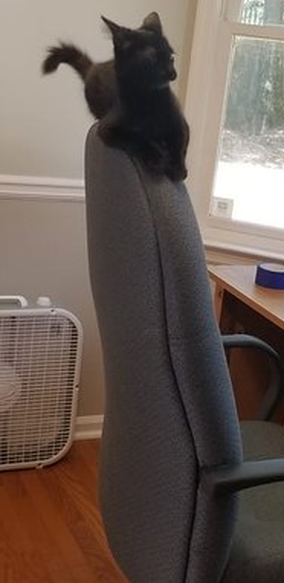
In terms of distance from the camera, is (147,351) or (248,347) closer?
(147,351)

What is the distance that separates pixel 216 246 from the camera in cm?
269

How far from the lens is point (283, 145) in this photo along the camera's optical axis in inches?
104

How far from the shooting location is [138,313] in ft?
3.98

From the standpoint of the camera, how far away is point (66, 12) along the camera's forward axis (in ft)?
8.00

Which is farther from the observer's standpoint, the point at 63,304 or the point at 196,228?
the point at 63,304

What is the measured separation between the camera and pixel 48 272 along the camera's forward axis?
263 centimetres

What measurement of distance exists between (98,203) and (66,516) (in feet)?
4.33

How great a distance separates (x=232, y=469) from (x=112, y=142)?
48 cm

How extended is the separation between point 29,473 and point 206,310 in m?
1.55

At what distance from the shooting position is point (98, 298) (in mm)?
1352

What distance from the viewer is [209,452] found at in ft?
3.96

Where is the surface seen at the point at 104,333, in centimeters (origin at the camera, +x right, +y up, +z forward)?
(-6, -7, 136)

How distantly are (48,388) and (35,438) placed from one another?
0.16 m

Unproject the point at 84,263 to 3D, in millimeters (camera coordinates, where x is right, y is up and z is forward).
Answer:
(-176, 88, 2685)

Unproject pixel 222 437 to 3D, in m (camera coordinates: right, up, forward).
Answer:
(0.11, -0.20, 1.21)

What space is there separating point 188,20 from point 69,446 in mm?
1343

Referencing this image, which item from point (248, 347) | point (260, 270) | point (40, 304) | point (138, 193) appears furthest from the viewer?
point (40, 304)

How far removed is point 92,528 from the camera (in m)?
2.31

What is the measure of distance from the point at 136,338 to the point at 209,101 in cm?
158

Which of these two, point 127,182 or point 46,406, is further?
point 46,406

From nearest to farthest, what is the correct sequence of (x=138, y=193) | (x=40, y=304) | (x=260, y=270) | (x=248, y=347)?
(x=138, y=193)
(x=248, y=347)
(x=260, y=270)
(x=40, y=304)

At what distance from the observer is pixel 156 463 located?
128 centimetres
